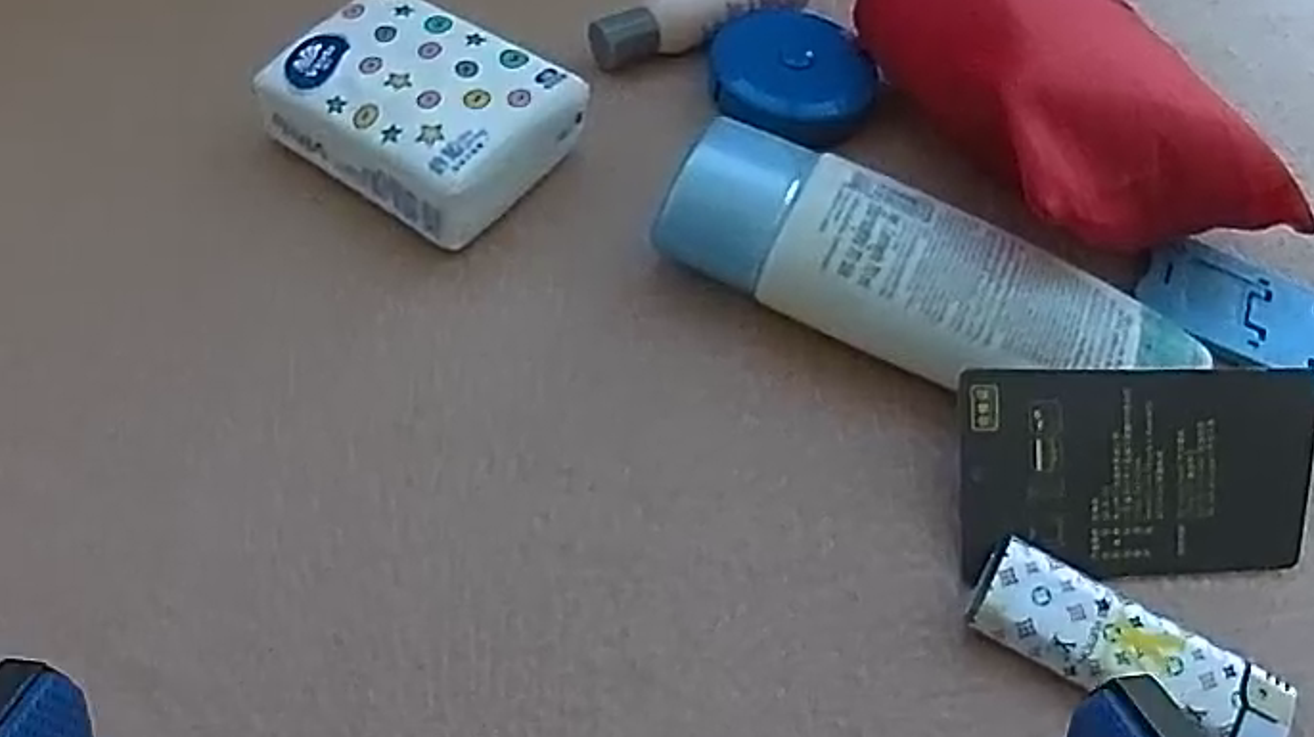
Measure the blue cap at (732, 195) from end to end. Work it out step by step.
Real size ≈ 3.8 cm
Edge pixels: (696, 270), (764, 133)
Apparent size = √((764 - 696)² + (270 - 133)²) = 153 px
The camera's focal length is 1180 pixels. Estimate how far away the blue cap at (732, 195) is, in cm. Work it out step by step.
Distance from the camera = focal length · real size / apparent size = 1180 · 3.8 / 153 = 29.3 cm
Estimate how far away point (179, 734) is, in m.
0.22
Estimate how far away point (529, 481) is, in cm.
26.0
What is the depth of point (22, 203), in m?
0.31
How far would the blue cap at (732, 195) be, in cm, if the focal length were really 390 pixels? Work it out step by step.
Distance from the camera = focal length · real size / apparent size = 390 · 3.8 / 153 = 9.7 cm
